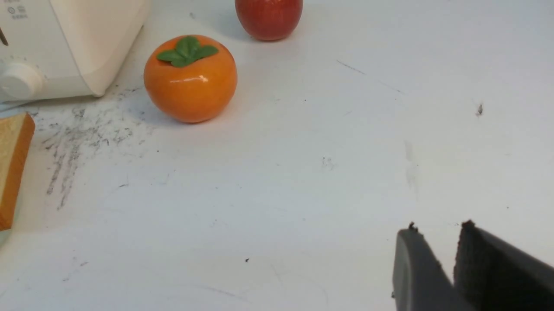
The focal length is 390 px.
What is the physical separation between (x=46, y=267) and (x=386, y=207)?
248 millimetres

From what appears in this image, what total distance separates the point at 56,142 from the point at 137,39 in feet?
0.689

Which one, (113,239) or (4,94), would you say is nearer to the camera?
(113,239)

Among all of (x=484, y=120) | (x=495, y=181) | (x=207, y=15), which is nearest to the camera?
(x=495, y=181)

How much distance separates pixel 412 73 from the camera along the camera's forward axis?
1.381 feet

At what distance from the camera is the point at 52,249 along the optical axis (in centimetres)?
28.7

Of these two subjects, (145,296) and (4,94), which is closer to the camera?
(145,296)

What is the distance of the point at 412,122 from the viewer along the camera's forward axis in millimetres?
361

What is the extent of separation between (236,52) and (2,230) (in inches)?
12.01

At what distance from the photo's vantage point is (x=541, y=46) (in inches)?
17.29

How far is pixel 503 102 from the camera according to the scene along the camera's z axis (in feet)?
1.223

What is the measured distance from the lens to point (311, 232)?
283 mm

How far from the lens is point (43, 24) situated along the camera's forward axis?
349 mm

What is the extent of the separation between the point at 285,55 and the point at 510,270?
1.365 feet

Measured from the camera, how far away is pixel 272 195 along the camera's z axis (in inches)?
12.23

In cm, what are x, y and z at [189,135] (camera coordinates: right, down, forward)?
(-9.2, -2.6, 37.2)

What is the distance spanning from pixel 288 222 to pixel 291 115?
0.130m

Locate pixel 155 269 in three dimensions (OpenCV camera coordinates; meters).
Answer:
(-0.090, 0.073, 0.271)

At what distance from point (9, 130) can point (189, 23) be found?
300 mm

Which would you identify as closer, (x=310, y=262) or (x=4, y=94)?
(x=310, y=262)

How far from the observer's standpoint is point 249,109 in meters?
0.396

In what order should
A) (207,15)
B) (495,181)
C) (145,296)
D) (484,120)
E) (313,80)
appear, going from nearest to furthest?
(145,296) → (495,181) → (484,120) → (313,80) → (207,15)

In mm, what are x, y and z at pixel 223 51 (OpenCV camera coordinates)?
(-59, -104, 366)
